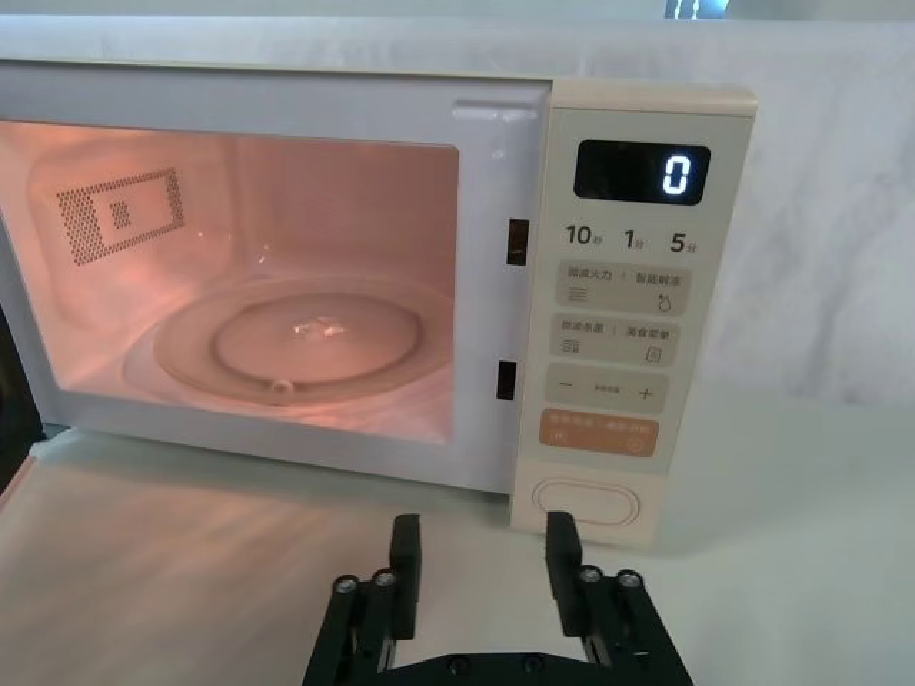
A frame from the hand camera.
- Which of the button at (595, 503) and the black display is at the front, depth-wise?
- the black display
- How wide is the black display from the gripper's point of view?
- 25 mm
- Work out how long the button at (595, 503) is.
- 63 mm
